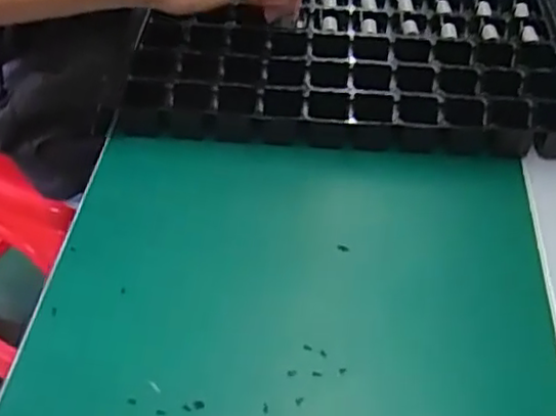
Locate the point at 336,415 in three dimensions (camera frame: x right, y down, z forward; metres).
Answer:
(0.030, 0.107, 0.370)

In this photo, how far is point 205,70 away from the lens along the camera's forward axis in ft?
1.746

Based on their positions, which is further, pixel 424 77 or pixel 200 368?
pixel 424 77

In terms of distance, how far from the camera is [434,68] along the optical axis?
0.527 metres

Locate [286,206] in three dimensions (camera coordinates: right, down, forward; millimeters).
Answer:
(5, -1, 463)

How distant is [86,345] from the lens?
39.5 centimetres

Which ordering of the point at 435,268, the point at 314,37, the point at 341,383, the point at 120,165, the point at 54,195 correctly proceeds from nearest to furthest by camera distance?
the point at 341,383, the point at 435,268, the point at 120,165, the point at 314,37, the point at 54,195

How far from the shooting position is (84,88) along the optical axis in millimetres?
662

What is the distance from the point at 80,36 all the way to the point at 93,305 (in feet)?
1.027

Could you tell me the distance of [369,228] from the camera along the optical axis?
1.488 feet

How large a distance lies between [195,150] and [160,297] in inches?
4.90

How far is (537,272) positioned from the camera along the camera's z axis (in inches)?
16.85

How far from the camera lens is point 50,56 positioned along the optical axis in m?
0.644

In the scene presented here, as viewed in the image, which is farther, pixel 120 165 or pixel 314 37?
pixel 314 37

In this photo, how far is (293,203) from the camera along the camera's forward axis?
465 millimetres

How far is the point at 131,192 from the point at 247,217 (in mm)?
78

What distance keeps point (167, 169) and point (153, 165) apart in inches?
0.42

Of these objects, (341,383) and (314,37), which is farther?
(314,37)

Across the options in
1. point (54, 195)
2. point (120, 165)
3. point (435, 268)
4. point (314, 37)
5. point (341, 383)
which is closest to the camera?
point (341, 383)

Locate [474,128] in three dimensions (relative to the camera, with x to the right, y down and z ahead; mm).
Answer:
(134, -54, 477)

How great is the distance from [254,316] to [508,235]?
169 mm

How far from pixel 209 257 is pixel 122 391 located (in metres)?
0.099

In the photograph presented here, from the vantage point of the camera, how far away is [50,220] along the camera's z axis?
32.13 inches
